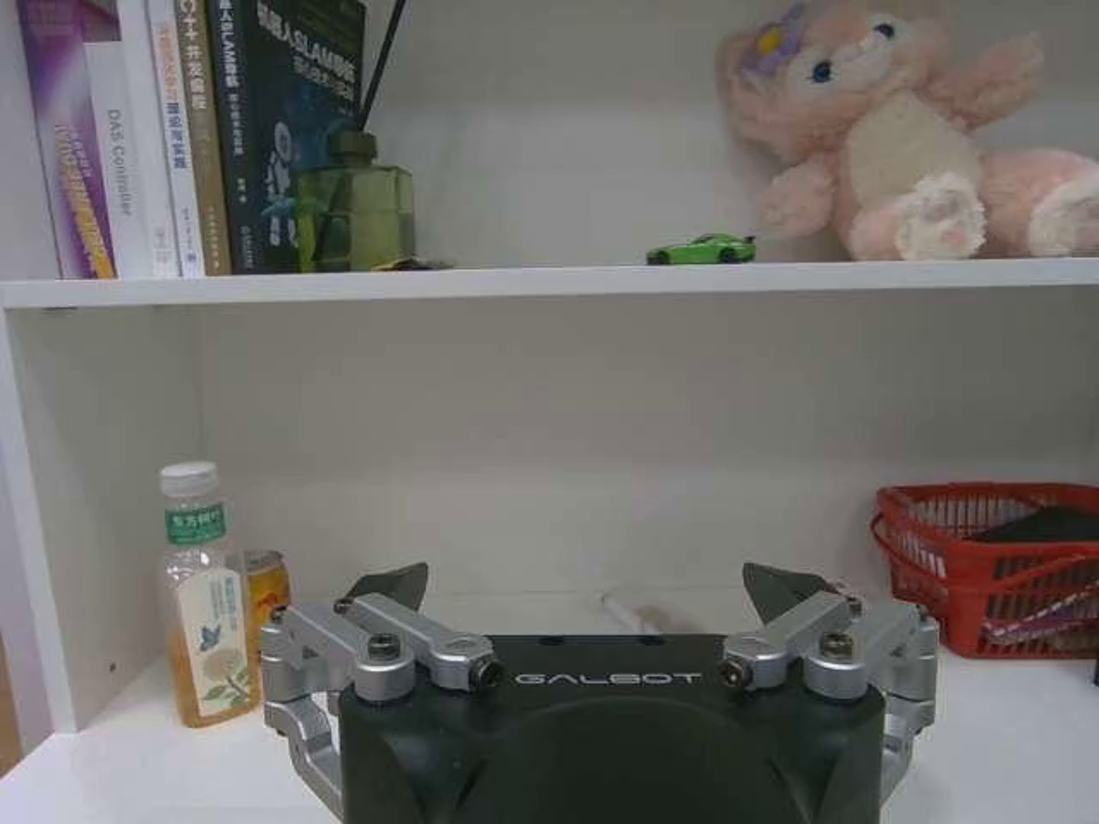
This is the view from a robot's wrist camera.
[request] How long would the bottle at pixel (203, 582) be if I held it up to a ruler in cm?
[reply] 20.4 centimetres
[request] How far off is the red basket at pixel (1005, 599) from whoever took this picture in cm?
[reply] 57.4 centimetres
[request] What's the camera depth reading for the pink plush toy at pixel (842, 86) in cm?
[reply] 56.9 centimetres
